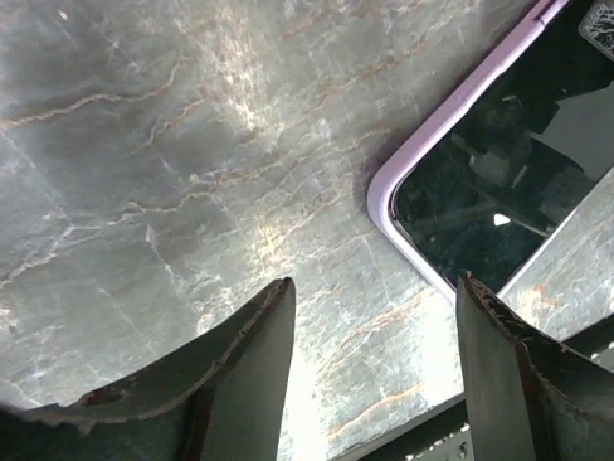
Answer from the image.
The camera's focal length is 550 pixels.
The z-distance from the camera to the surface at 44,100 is 0.138 meters.
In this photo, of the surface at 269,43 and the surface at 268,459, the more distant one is the surface at 269,43.
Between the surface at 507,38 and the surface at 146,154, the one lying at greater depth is the surface at 507,38.
